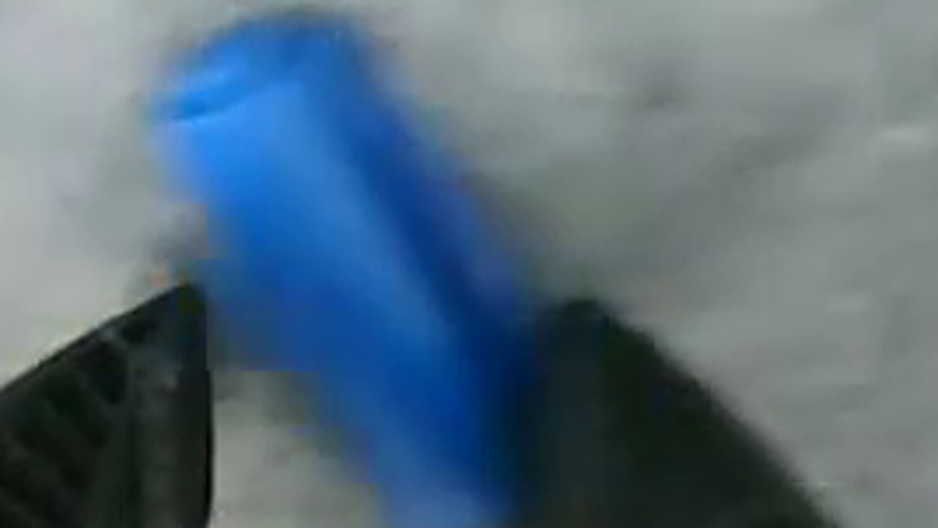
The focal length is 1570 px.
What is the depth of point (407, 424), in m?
0.11
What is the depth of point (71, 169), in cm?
11.3
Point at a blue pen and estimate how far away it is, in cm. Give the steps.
Position in the image: (341, 218)
Endpoints: (335, 419), (522, 284)
Size in pixels = sqrt((522 - 335)**2 + (419 - 284)**2) = 231 px
Real size ~ 1.7 cm
Distance from the camera = focal length * real size / size in pixels = 1570 * 1.7 / 231 = 11.6 cm
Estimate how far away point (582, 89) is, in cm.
11.2
